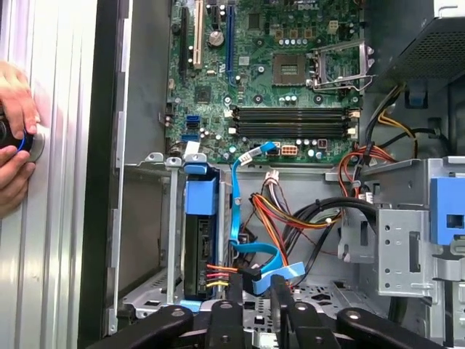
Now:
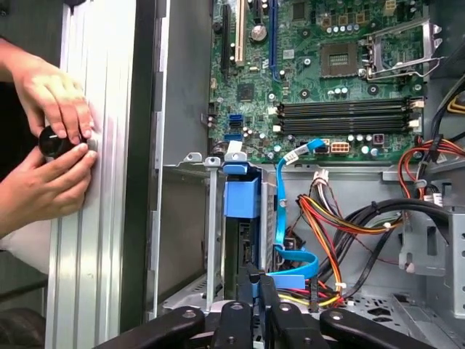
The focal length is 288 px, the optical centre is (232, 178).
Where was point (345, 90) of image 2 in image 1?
[294, 98]
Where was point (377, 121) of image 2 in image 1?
[321, 127]
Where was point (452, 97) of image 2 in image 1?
[381, 110]
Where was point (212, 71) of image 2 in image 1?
[170, 72]
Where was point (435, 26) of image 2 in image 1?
[369, 48]
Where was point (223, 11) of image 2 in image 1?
[182, 13]
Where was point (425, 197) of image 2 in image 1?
[359, 195]
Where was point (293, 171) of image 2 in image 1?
[246, 171]
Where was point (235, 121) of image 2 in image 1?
[192, 122]
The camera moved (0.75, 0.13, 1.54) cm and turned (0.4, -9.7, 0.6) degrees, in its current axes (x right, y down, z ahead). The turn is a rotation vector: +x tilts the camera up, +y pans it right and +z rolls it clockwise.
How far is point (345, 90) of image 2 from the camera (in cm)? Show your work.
Same point in image 1: (294, 98)
Lens distortion: small
Without the rotation = (294, 98) rotated by (-0.4, 9.7, -0.6) degrees = (346, 95)
Shift in y = 95 − 90 = 5 px, too small to triangulate
Depth by eye ≈ 32.4 cm
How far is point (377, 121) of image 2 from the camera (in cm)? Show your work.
Same point in image 1: (321, 127)
Lens distortion: small
Without the rotation = (321, 127) rotated by (-0.4, 9.7, -0.6) degrees = (377, 124)
Shift in y = 124 − 121 = 3 px, too small to triangulate
Depth by eye ≈ 31.4 cm
